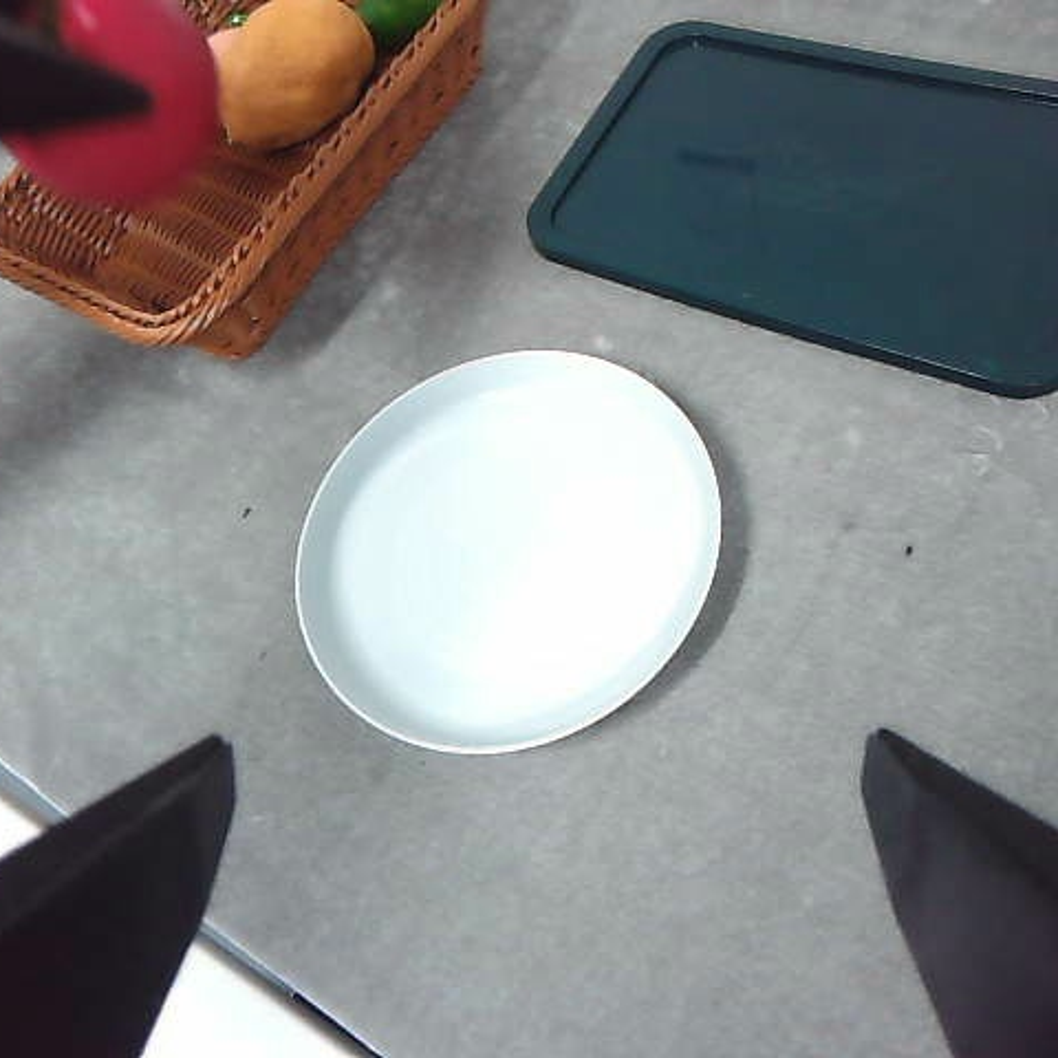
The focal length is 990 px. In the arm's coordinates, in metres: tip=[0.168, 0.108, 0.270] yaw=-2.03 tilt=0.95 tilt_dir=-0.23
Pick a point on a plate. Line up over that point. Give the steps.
Plate: at (510, 552)
Where the gripper would land: (779, 993)
Gap right in the image ≈ -0.093 m
Gap up in the image ≈ 0.172 m
Image right, in the arm's axes = (cos(yaw), sin(yaw)) = (cos(-2.03), sin(-2.03)) = (-0.443, -0.896)
Image up, in the arm's axes = (-sin(yaw), cos(yaw)) = (0.896, -0.443)
Move = gap right × image right + gap up × image up = -0.093 × (-0.443, -0.896) + 0.172 × (0.896, -0.443) = (0.195, 0.007) m
Goal = tip + move = (0.168, 0.108) + (0.195, 0.007) = (0.363, 0.115) m
Distance to move = √(0.195² + 0.007²) = 0.195 m
Lined up before moving (within 0.02 m)? 0.195 ≥ 0.02, so no
